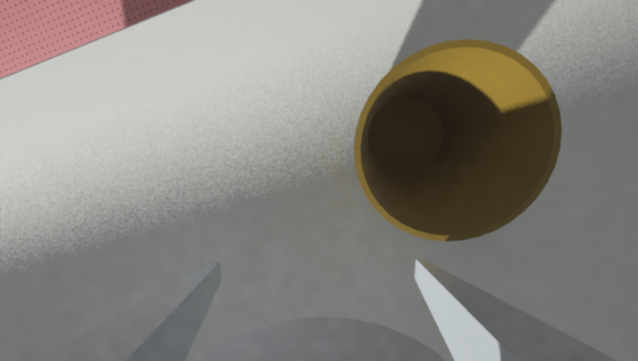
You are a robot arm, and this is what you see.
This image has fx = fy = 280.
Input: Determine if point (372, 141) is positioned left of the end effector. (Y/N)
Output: N
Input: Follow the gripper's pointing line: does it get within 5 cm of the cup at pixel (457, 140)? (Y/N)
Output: N
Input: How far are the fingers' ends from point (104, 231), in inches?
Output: 8.3
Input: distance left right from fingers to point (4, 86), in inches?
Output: 9.9 left
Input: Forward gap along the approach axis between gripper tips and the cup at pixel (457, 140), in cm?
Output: 5.4
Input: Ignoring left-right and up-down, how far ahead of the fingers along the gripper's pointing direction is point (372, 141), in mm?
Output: 76
